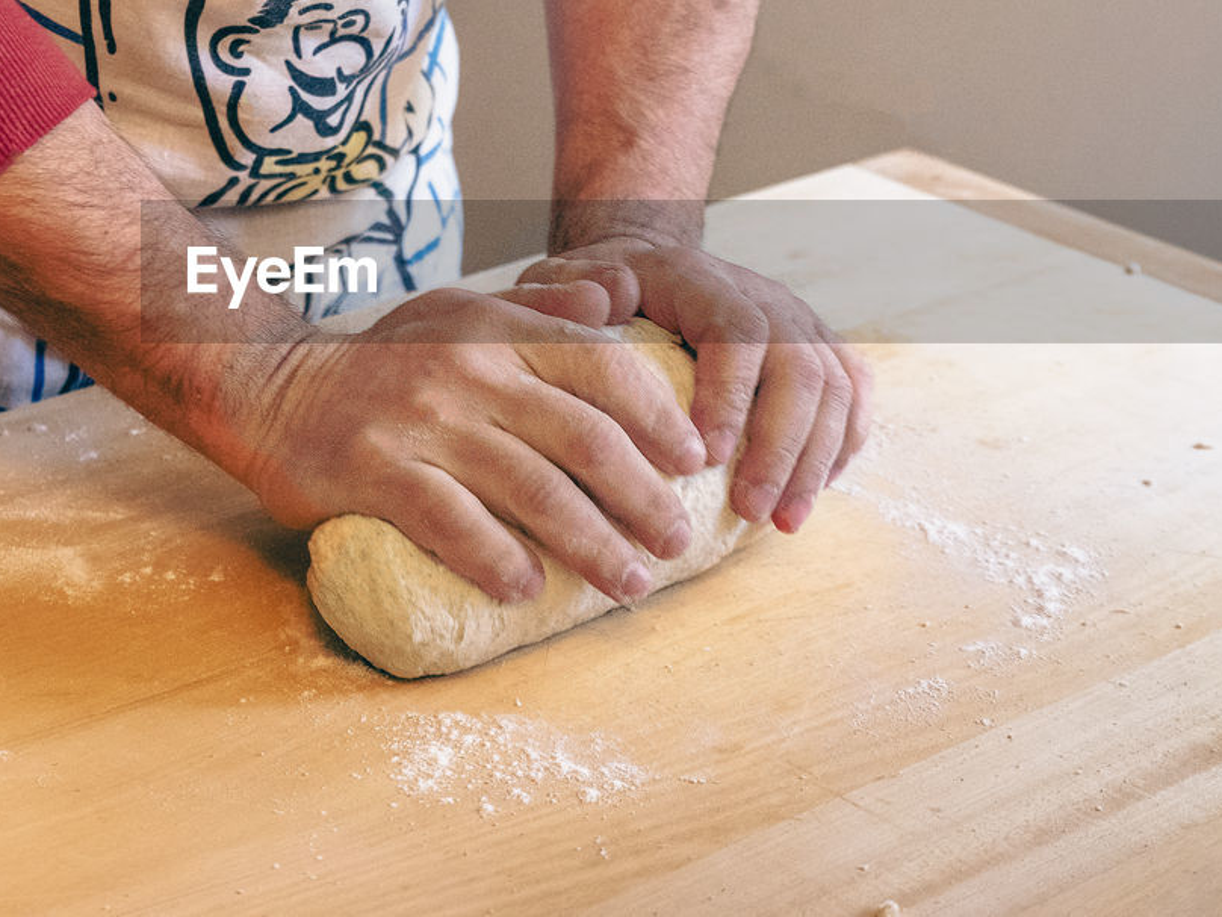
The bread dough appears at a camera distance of 98.6 cm.
